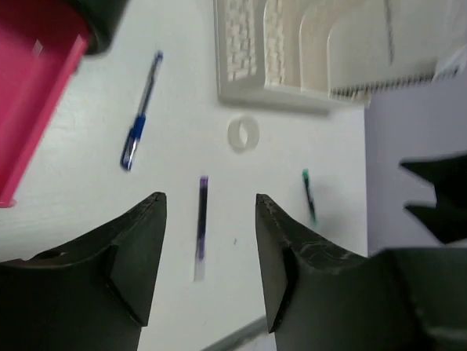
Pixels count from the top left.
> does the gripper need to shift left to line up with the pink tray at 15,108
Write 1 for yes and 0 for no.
1
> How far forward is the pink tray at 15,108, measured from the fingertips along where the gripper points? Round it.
5 cm from the fingertips.
